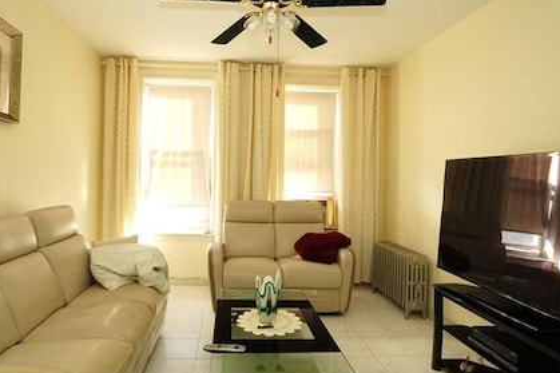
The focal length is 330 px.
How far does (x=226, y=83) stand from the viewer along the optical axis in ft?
12.4

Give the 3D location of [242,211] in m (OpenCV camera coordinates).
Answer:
(-0.43, 0.27, 3.58)

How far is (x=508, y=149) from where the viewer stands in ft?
8.03

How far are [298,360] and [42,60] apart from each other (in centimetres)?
282

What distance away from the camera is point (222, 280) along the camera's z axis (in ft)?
9.87

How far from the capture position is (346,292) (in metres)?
3.17

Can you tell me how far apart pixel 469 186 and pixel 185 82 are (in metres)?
3.10

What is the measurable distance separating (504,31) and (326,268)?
2293 mm

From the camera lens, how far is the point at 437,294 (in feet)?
7.77

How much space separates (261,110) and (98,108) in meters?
1.89

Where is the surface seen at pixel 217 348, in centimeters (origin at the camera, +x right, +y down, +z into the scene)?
(-34, 84, 173)

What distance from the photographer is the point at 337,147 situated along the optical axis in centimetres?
413

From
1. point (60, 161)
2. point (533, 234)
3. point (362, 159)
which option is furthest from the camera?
point (362, 159)

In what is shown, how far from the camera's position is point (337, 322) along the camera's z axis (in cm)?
307

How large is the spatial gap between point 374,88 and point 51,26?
336cm

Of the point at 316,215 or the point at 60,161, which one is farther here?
the point at 316,215

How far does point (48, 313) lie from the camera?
6.12ft

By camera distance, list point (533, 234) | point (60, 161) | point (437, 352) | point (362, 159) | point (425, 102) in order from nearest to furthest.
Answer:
point (533, 234)
point (437, 352)
point (60, 161)
point (425, 102)
point (362, 159)

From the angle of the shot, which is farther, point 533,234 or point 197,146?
point 197,146

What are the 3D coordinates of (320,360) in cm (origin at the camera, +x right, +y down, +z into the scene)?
(19, 89, 177)

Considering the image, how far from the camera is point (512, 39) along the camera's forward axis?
2387 millimetres

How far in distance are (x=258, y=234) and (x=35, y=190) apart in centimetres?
206
